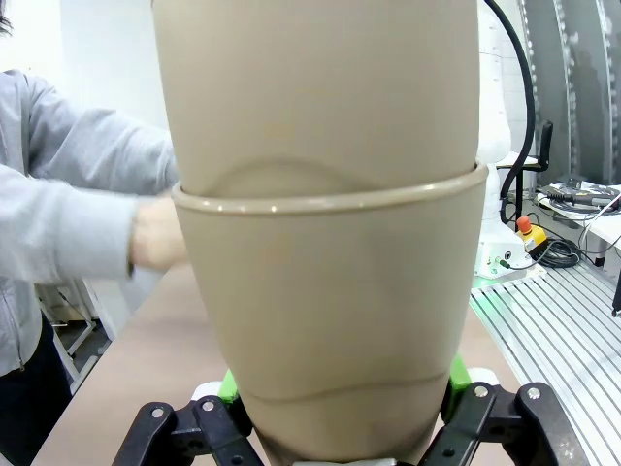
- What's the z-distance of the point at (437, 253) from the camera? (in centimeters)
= 6.4
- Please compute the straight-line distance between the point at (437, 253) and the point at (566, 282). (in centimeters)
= 89.9
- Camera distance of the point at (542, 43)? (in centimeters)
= 289.4
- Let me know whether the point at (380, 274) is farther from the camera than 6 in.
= Nope
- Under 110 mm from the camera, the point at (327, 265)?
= Yep
